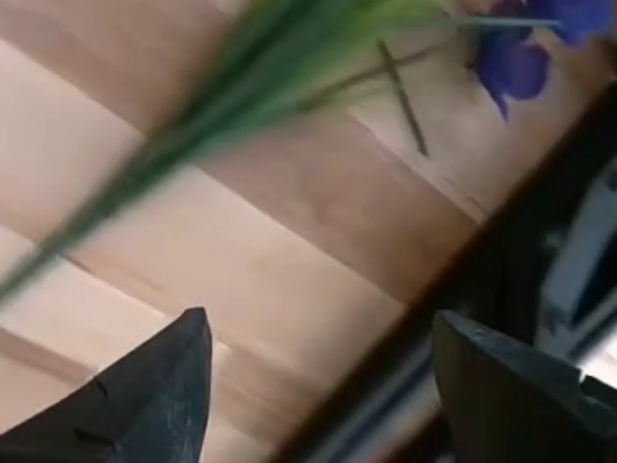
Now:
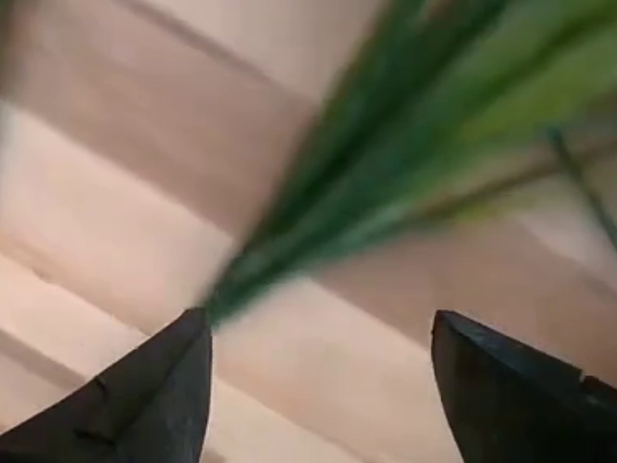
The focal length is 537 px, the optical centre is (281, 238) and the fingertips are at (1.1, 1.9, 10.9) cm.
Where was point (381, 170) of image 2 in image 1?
[277, 66]
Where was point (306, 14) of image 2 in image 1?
out of view
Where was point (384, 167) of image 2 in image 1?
[279, 63]
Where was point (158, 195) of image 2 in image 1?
[63, 85]
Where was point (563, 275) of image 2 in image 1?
[384, 161]
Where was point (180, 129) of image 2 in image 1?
[96, 19]
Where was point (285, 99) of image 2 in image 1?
[198, 1]
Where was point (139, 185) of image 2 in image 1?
[42, 74]
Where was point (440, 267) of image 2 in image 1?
[301, 156]
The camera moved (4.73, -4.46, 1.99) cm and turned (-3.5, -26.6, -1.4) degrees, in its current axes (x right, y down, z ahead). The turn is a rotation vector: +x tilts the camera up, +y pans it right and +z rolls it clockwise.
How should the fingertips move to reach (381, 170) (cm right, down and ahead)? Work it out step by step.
Match in image 1: (277, 66)
Lens distortion: small
Corrected for the turn = (277, 66) rotated by (3.5, 26.6, 1.4) degrees = (554, 9)
Parallax in x = 554 − 381 = 173 px
Pixels from centre = 554 − 281 = 273 px
Depth = (focal length × move right − pixels from centre × move ahead) / parallax = (537 × 4.73 − 273 × 1.99) / 173 = (2540.01 − 543.27) / 173 = 1996.74 / 173 = 11.5 cm
Right of the camera = (x − centre x) × depth / focal length = (381 − 281) × 11.5 / 537 = 2.1 cm
Down from the camera = (y − centre y) × depth / focal length = (170 − 238) × 11.5 / 537 = -1.5 cm
From the fingertips = (right, down, depth) − fingertips = (2.1, -1.5, 11.5) − (1.1, 1.9, 10.9) = (1.0, -3.4, 0.6) cm
If I closed now, would that point be between the fingertips? no
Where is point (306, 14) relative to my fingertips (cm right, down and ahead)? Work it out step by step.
Match in image 1: out of view, so can't triangulate
Estimated depth ≈ 11.5 cm
Right of the camera = (x − centre x) × depth / focal length = (306 − 281) × 11.5 / 537 = 0.5 cm
Down from the camera = (y − centre y) × depth / focal length = (14 − 238) × 11.5 / 537 = -4.8 cm
From the fingertips = (right, down, depth) − fingertips = (0.5, -4.8, 11.5) − (1.1, 1.9, 10.9) = (-0.6, -6.7, 0.6) cm
If I closed now, would that point be between the fingertips? no
